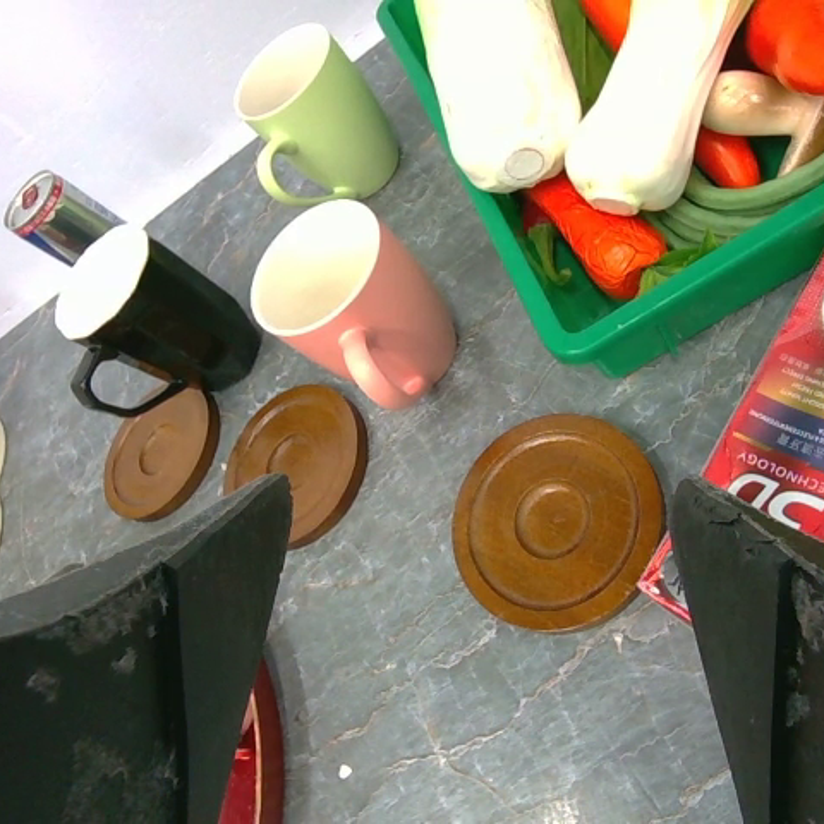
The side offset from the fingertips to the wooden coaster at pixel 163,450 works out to 23.4 cm to the left.
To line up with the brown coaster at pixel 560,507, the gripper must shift right.
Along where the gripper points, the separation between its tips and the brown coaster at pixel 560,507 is 9.5 cm.
